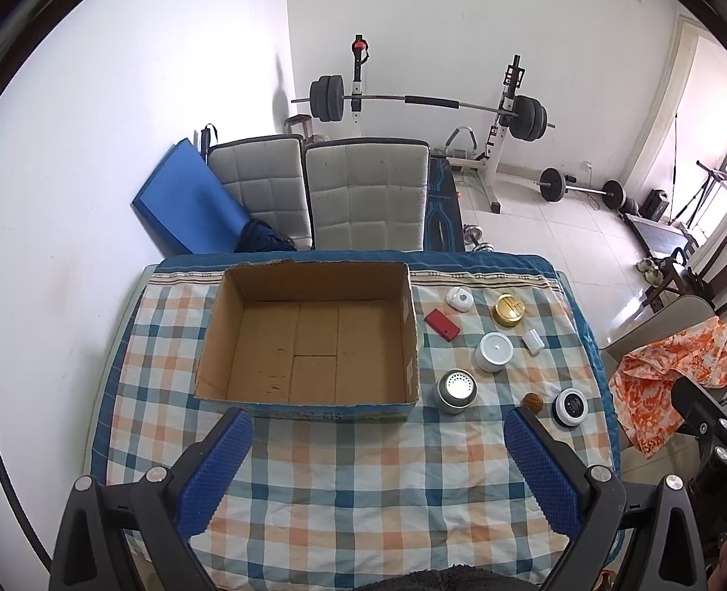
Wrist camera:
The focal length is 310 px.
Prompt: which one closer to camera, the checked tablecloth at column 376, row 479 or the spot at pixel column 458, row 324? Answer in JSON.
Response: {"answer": "checked tablecloth at column 376, row 479"}

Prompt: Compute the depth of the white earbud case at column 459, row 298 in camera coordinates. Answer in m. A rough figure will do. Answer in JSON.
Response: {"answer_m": 0.58}

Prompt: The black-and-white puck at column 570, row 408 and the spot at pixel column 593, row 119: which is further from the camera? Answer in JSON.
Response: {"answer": "spot at pixel column 593, row 119"}

